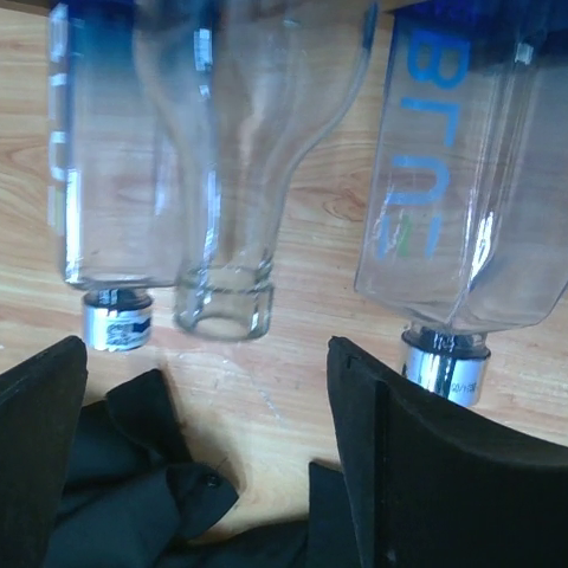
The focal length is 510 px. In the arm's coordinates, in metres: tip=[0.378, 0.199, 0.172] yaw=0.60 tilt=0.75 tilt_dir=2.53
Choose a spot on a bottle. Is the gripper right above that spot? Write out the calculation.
Bottle: at (438, 263)
Spot straight below the gripper: (213, 341)
Error right in the picture ≈ 0.066 m
Error up in the picture ≈ 0.020 m
Picture right, in the arm's axes = (cos(yaw), sin(yaw)) = (cos(0.60), sin(0.60)) = (0.825, 0.565)
Picture up, in the arm's axes = (-sin(yaw), cos(yaw)) = (-0.565, 0.825)
Move = error right × picture right + error up × picture up = 0.066 × (0.825, 0.565) + 0.020 × (-0.565, 0.825) = (0.043, 0.054) m
Target = tip + move = (0.378, 0.199) + (0.043, 0.054) = (0.421, 0.253) m
Length of the move = √(0.043² + 0.054²) = 0.069 m
Lined up (within 0.02 m)? 0.069 ≥ 0.02, so no
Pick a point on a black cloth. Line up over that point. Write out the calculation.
Black cloth: at (144, 499)
Spot straight below the gripper: (213, 341)
Error right in the picture ≈ -0.081 m
Error up in the picture ≈ -0.135 m
Picture right, in the arm's axes = (cos(yaw), sin(yaw)) = (cos(0.60), sin(0.60)) = (0.825, 0.565)
Picture up, in the arm's axes = (-sin(yaw), cos(yaw)) = (-0.565, 0.825)
Move = error right × picture right + error up × picture up = -0.081 × (0.825, 0.565) + (-0.135) × (-0.565, 0.825) = (0.009, -0.157) m
Target = tip + move = (0.378, 0.199) + (0.009, -0.157) = (0.387, 0.042) m
Length of the move = √(0.009² + (-0.157)²) = 0.157 m
Already lined up (within 0.02 m)? 0.157 ≥ 0.02, so no
